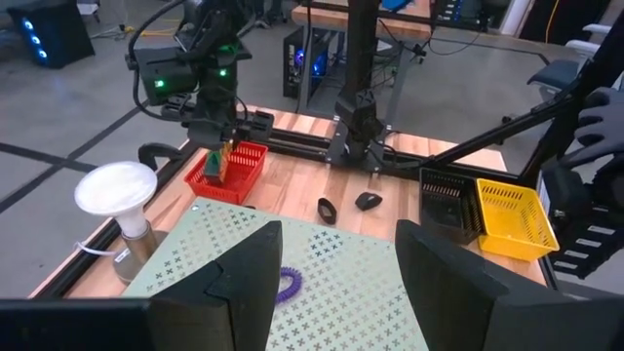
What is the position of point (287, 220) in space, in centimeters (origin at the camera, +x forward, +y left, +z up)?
(41.4, 3.5, -5.5)

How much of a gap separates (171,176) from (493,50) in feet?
15.02

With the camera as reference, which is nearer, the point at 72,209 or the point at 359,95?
the point at 359,95

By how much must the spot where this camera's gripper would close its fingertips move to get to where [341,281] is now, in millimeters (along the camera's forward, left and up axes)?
(241, -21, -95)

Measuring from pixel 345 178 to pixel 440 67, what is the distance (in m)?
3.30

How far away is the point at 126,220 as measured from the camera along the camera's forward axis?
0.42 meters

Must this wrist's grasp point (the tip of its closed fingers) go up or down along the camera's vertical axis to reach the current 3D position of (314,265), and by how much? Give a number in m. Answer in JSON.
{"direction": "down", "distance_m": 0.081}

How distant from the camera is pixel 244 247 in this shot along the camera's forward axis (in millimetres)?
83

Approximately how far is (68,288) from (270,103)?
2274 mm

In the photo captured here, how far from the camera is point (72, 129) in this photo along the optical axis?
7.315 ft

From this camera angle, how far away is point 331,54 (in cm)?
295.9

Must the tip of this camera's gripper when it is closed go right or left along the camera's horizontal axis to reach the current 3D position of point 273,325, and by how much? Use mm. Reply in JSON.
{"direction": "left", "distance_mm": 50}

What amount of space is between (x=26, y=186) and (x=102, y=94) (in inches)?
45.42

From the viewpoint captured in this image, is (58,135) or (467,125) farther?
(467,125)

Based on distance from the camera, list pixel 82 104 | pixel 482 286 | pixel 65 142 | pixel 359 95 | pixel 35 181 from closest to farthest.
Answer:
1. pixel 482 286
2. pixel 359 95
3. pixel 35 181
4. pixel 65 142
5. pixel 82 104

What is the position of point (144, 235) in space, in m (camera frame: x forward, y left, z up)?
(0.452, 0.244, -0.082)

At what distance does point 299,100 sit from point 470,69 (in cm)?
226.7

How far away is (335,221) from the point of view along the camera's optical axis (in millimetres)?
599

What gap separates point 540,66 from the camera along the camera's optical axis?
3.66 metres

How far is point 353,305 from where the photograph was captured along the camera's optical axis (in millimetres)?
329

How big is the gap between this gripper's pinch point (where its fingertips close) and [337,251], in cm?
28.2

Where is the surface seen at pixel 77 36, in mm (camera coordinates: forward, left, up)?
(3023, 2291, 1377)

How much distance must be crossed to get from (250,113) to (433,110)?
2.49m

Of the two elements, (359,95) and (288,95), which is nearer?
(359,95)

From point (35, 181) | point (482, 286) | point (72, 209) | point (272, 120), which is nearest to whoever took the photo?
point (482, 286)

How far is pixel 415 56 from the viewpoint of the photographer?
3395 millimetres

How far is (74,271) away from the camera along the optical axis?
1.549ft
